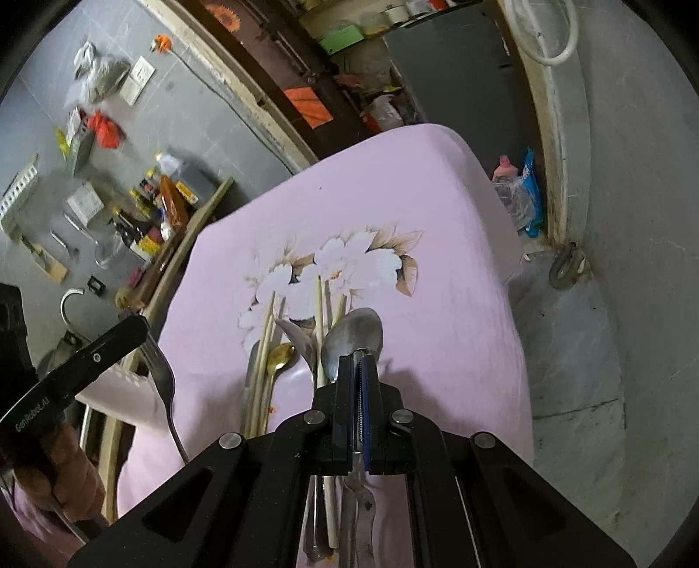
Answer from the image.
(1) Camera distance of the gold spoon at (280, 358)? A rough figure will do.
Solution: 19 centimetres.
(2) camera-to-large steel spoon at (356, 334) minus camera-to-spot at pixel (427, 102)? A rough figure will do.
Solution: -60 centimetres.
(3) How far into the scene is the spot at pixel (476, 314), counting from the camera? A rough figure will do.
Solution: 14 centimetres.
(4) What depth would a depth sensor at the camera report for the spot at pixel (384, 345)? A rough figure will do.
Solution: 16 centimetres.
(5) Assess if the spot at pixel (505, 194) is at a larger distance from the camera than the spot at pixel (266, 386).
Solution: Yep.
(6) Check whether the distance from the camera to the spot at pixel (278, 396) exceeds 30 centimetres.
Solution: Nope.
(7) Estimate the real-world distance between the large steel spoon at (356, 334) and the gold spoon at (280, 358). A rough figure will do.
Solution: 7 centimetres.
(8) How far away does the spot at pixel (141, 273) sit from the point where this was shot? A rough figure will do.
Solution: 68 centimetres.
